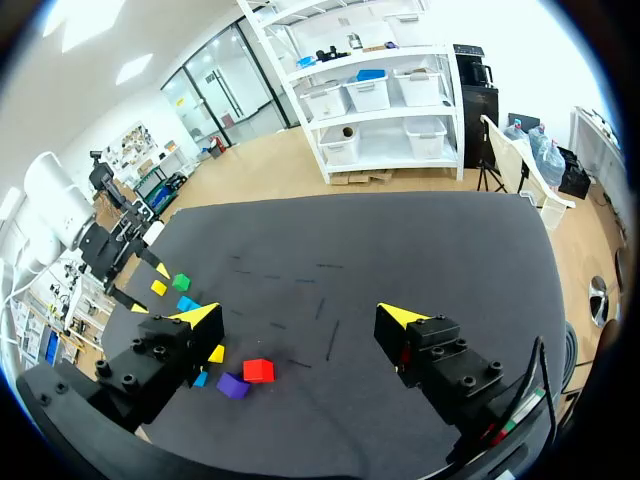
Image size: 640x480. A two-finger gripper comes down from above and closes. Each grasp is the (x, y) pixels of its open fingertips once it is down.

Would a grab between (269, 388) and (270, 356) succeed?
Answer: Yes

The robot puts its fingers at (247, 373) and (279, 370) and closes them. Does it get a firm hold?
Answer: Yes

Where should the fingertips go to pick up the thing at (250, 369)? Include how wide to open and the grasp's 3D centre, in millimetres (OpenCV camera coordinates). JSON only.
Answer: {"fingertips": [[261, 389], [263, 355]], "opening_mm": 53, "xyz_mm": [-61, 197, 246]}

